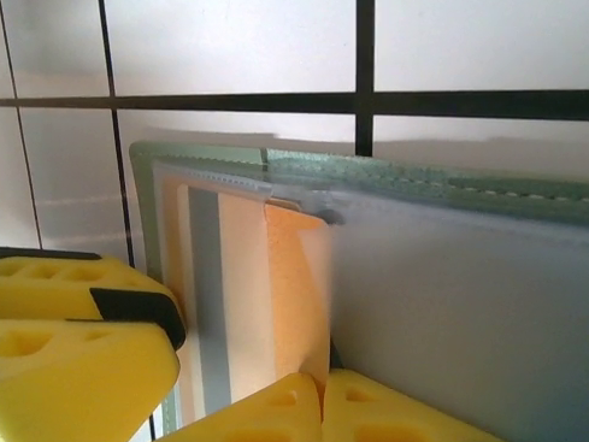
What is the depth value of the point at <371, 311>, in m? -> 0.084 m.
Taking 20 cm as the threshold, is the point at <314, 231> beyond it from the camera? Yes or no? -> No.
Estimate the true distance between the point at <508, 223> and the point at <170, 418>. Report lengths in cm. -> 13.2 cm.
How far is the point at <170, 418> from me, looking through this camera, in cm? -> 15.6 cm.
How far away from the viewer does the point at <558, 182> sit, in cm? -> 6.3 cm.
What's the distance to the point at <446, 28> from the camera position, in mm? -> 70 mm.
